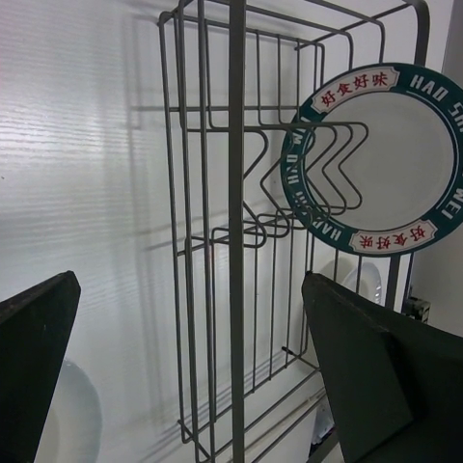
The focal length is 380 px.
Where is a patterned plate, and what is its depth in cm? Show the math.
Location: (382, 183)
Opposite edges: (385, 64), (385, 255)
Size in pixels = 255 - 64 = 191 px
Actual size ≈ 17.7 cm
Distance from the camera = focal length · actual size / size in pixels = 380 · 17.7 / 191 = 35.2 cm
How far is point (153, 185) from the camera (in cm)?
29.8
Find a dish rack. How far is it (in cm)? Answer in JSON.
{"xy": [241, 330], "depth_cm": 23.5}
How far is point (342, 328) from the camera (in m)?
0.10
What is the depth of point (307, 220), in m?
0.40
